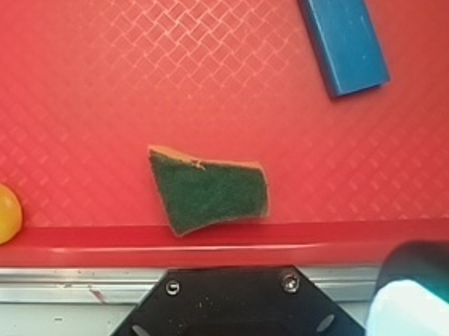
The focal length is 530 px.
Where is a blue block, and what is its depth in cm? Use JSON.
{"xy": [334, 10], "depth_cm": 28.0}
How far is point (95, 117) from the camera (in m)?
0.296
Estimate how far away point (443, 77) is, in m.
0.289
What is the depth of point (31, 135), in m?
0.297
